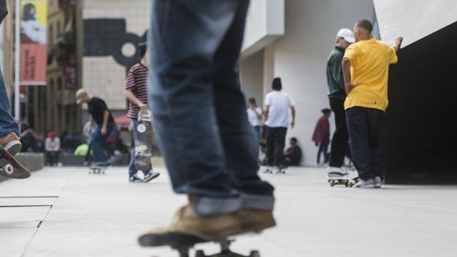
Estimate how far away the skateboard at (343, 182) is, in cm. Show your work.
Opposite edges: (327, 182), (356, 183)
Actual size: about 34.3 cm
Apparent size = sqrt((356 - 327)^2 + (183 - 182)^2) = 29 px
Focal length: about 1270 px
Distance from the camera = focal length * actual size / apparent size = 1270 * 34.3 / 29 = 1502.1 cm
